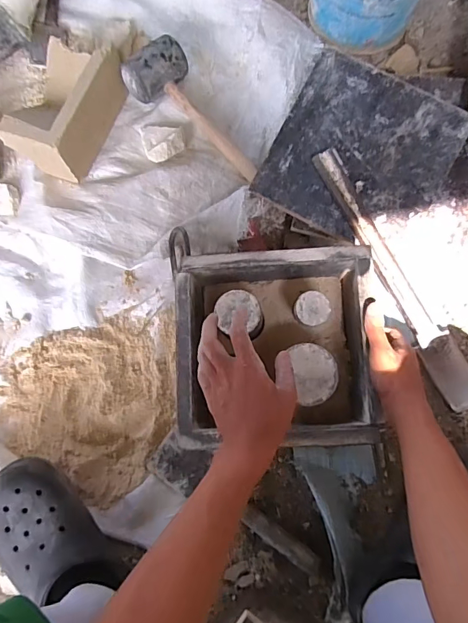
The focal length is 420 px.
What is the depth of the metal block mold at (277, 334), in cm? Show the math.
Edges: (290, 249), (290, 447)
Physical span ~ 26.3 cm
Apparent span = 447 - 249 = 198 px
Distance = focal length * physical span / apparent span = 420 * 26.3 / 198 = 55.8 cm
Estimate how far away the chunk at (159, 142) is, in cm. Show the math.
Edges: (141, 142), (185, 142)
Physical span ~ 7.2 cm
Apparent span = 185 - 141 = 44 px
Distance = focal length * physical span / apparent span = 420 * 7.2 / 44 = 68.7 cm
